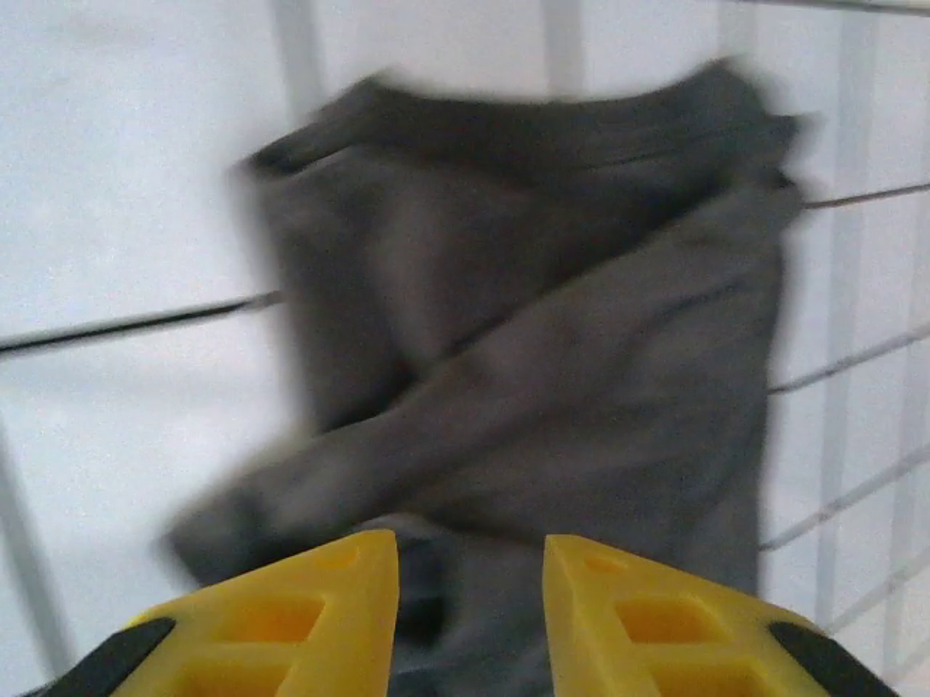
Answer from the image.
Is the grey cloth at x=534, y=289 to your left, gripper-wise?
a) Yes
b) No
b) No
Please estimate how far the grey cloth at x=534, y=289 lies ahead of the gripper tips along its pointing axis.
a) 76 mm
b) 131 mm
b) 131 mm
